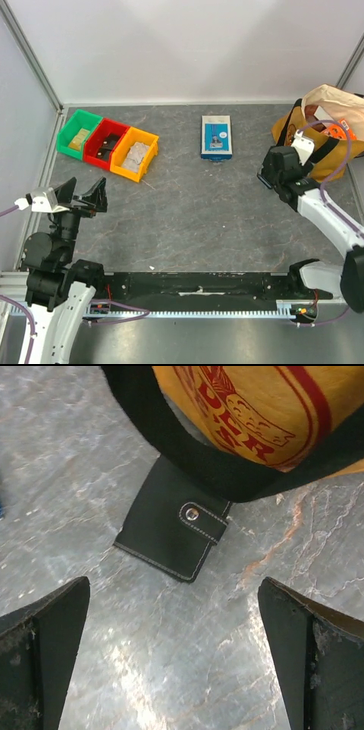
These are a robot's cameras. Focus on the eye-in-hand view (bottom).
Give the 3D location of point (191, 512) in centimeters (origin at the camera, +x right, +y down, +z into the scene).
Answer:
(0.8, -2.9, 24.6)

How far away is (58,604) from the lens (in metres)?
0.111

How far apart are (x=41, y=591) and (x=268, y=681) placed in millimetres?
216

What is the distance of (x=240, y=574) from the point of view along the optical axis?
0.852ft

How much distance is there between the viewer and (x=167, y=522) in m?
0.249

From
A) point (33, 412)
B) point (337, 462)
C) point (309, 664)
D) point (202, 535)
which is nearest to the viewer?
point (309, 664)

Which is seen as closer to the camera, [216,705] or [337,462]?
[337,462]

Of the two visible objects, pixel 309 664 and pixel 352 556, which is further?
pixel 352 556

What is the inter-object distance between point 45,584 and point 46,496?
8.2 centimetres

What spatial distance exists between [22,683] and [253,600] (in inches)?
8.02

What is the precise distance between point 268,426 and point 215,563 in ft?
0.461

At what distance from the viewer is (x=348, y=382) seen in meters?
0.098

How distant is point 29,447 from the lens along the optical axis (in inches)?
11.25

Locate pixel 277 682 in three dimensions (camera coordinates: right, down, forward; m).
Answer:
(0.080, 0.113, 0.250)

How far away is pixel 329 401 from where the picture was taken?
10.8 cm

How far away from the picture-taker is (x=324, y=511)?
0.258 metres

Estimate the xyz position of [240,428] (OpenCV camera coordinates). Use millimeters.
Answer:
(33, -67, 169)

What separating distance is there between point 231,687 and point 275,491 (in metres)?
0.173

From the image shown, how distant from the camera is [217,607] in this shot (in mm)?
259

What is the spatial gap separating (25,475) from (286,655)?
0.278m

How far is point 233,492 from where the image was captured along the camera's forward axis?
0.211m

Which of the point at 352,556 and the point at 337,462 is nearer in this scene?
the point at 337,462

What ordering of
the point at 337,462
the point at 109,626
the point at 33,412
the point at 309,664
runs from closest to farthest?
the point at 309,664, the point at 337,462, the point at 109,626, the point at 33,412
